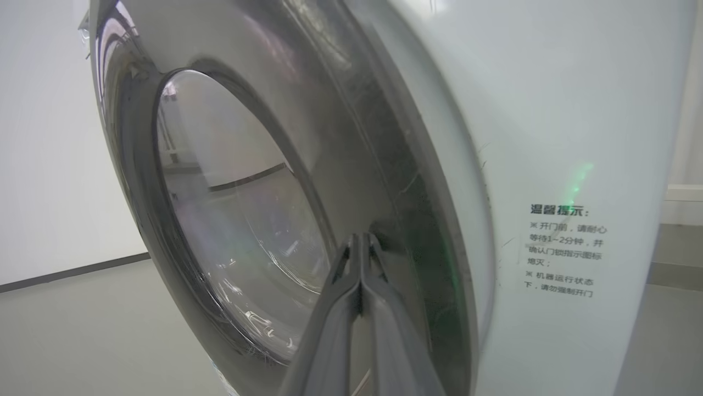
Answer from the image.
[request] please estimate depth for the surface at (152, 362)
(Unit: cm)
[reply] Around 76.2 cm.
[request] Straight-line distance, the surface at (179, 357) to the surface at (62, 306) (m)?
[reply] Somewhere around 0.808 m.
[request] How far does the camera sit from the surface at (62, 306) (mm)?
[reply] I'd estimate 1095 mm.
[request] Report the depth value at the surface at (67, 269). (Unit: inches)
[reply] The surface at (67, 269) sits about 51.7 in away.
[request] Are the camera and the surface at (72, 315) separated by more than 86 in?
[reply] no
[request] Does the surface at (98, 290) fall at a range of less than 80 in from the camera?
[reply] yes
